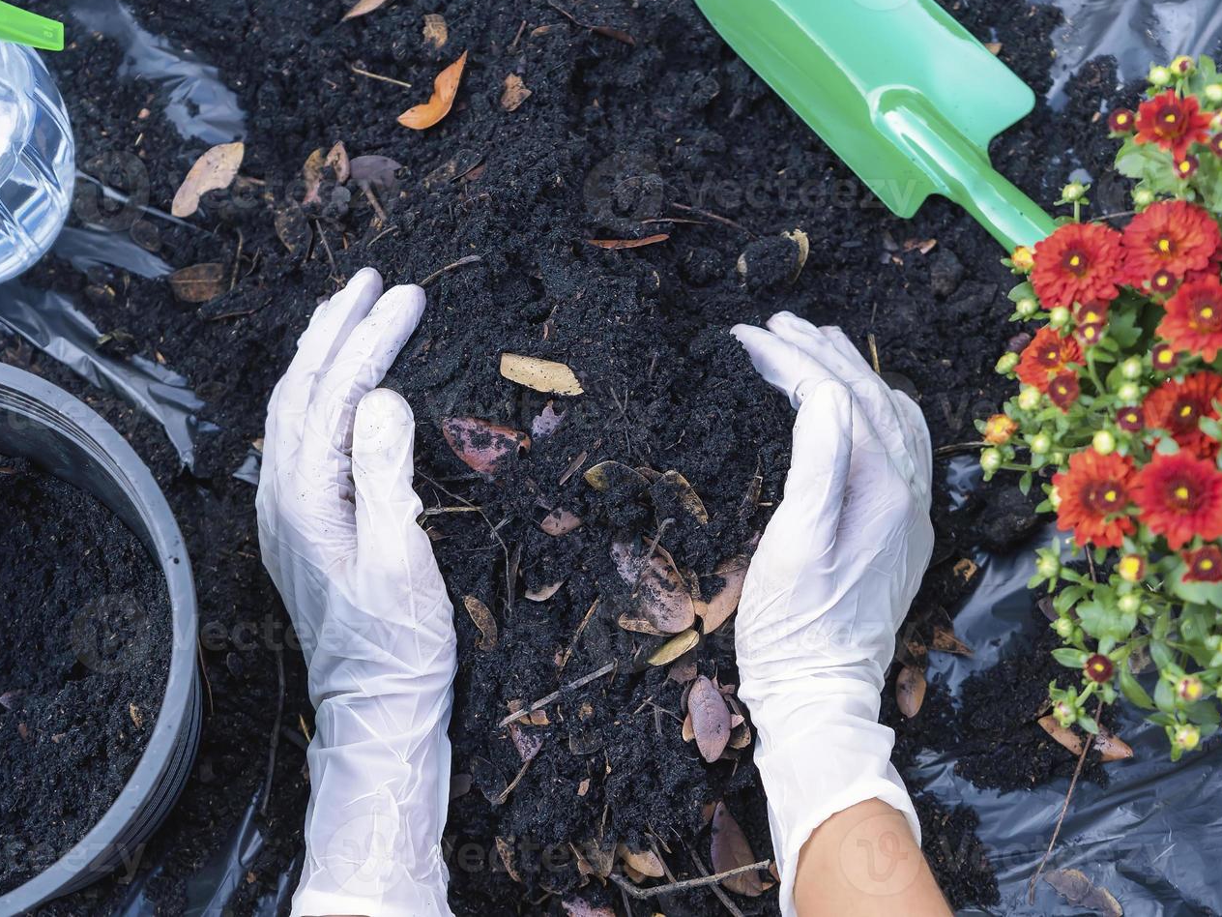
Operator: How long is the small twig at (x=1062, y=811)?
A) 4.1 inches
B) 1.9 inches
Robot: A
Operator: In this picture, how far from the camera is the small twig at (x=1062, y=811)?
A) 79.9 inches
B) 26.3 inches
C) 45.9 inches
D) 139.1 inches
Robot: B
